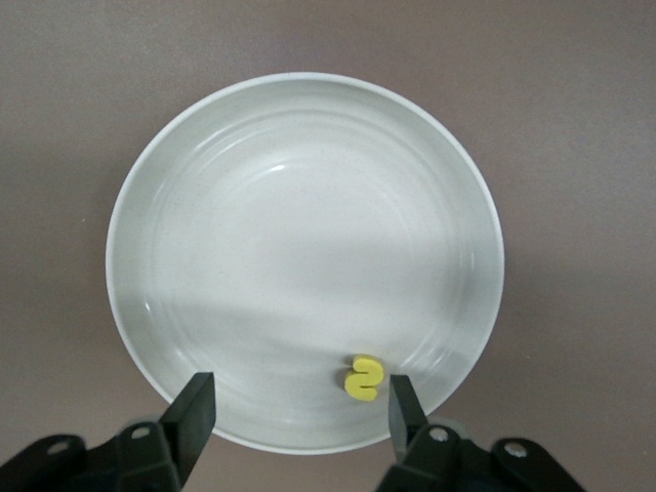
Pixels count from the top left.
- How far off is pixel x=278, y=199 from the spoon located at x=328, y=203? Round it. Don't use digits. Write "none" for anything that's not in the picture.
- none
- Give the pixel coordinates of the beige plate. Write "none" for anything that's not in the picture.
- x=309, y=206
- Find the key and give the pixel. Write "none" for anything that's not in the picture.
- none
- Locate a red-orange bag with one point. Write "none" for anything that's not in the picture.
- none
